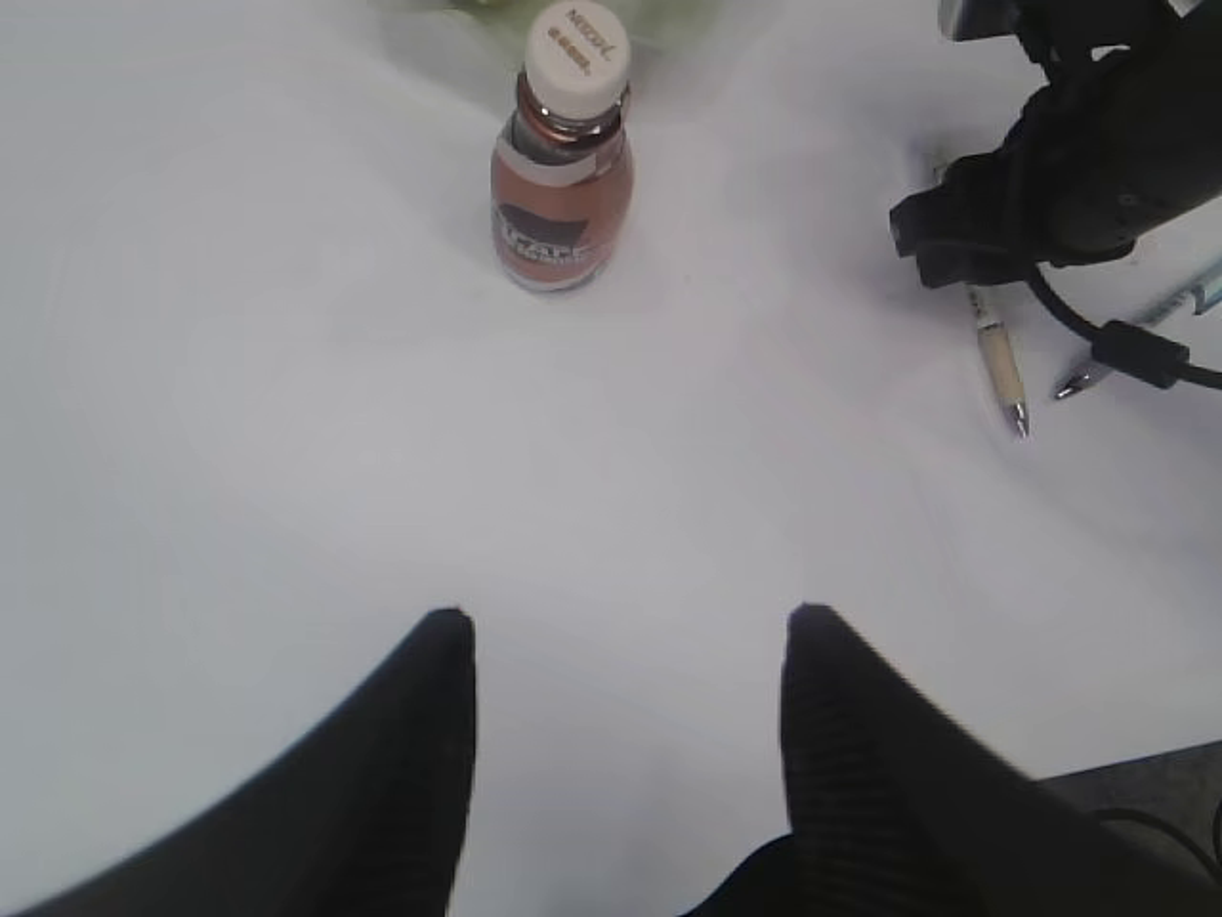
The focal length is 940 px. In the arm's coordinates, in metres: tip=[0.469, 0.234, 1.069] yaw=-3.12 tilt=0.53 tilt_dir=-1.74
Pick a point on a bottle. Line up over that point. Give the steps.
Bottle: pixel (562, 161)
Where the gripper would land: (540, 602)
Gap right in the picture: about -0.001 m
Gap up in the picture: about 0.153 m
Picture right, in the arm's axes = (cos(yaw), sin(yaw)) = (cos(-3.12), sin(-3.12)) = (-1.000, -0.022)
Picture up, in the arm's axes = (-sin(yaw), cos(yaw)) = (0.022, -1.000)
Move = gap right * picture right + gap up * picture up = -0.001 * (-1.000, -0.022) + 0.153 * (0.022, -1.000) = (0.004, -0.153) m
Target = tip + move = (0.469, 0.234) + (0.004, -0.153) = (0.473, 0.081) m
Length of the move = sqrt(0.004^2 + (-0.153)^2) = 0.153 m
Lined up before moving (within 0.02 m)? 0.153 >= 0.02, so no
